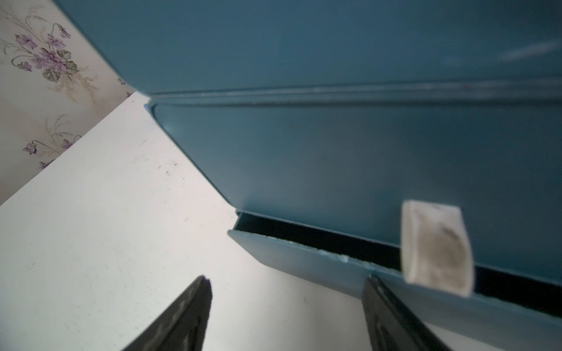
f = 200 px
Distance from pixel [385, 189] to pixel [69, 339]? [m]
0.283 meters

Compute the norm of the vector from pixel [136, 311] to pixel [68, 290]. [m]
0.095 meters

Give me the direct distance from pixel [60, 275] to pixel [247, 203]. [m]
0.270 meters

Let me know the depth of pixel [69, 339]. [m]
0.176 meters

